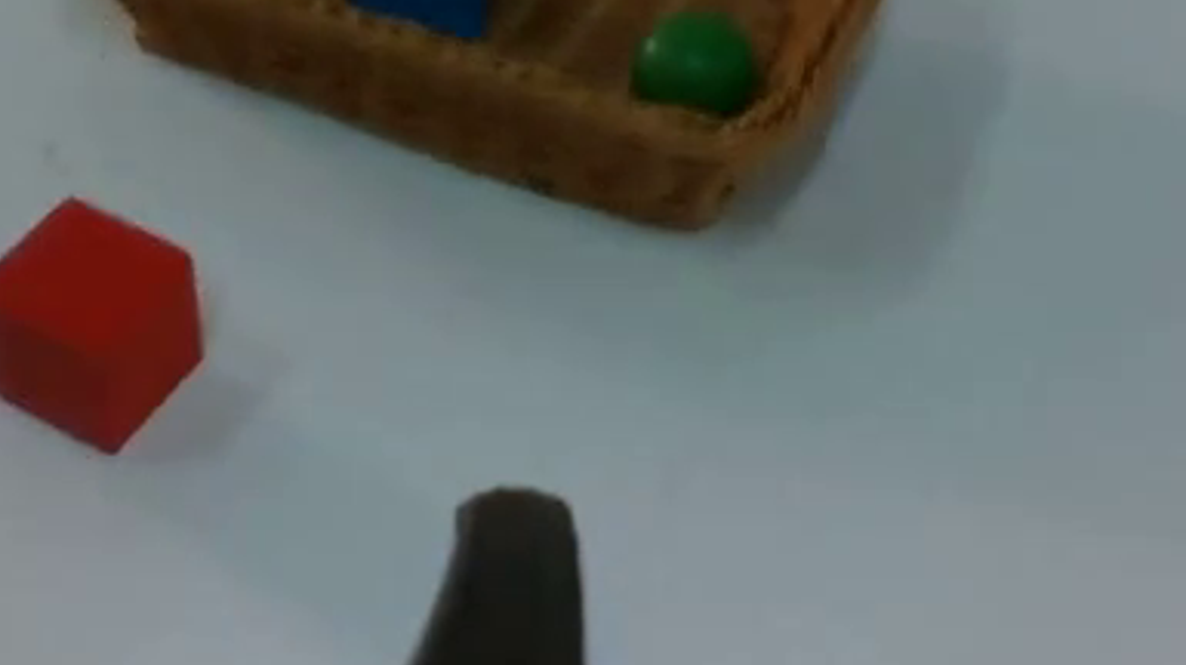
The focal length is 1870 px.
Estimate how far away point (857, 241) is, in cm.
65.5
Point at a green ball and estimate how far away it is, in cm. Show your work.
Position in the image: (694, 63)
Endpoints: (639, 49), (757, 72)
Span in pixels = sqrt((757 - 639)^2 + (72 - 49)^2) = 120 px
True span ≈ 4.1 cm
Depth = focal length * true span / span in pixels = 1870 * 4.1 / 120 = 63.9 cm
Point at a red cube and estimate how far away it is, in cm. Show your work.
Position in the image: (84, 315)
Endpoints: (16, 403), (162, 240)
Span in pixels = sqrt((162 - 16)^2 + (403 - 240)^2) = 219 px
True span ≈ 6.9 cm
Depth = focal length * true span / span in pixels = 1870 * 6.9 / 219 = 58.9 cm
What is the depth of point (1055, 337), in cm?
62.3
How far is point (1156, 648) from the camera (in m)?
0.536
